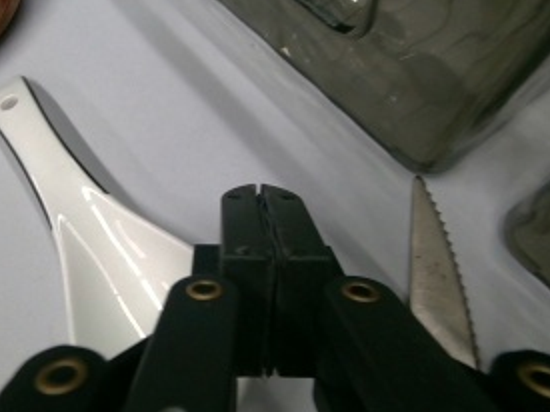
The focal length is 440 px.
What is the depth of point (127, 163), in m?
0.140
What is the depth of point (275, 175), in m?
0.132
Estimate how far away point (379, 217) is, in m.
0.123
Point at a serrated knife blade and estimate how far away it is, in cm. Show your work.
Position in the image: (437, 291)
Endpoints: (410, 281), (457, 270)
Apparent size = √((457 − 410)² + (281 − 270)²) = 48 px
Actual size ≈ 1.2 cm
Distance from the camera = focal length × actual size ÷ apparent size = 440 × 1.2 ÷ 48 = 11.0 cm
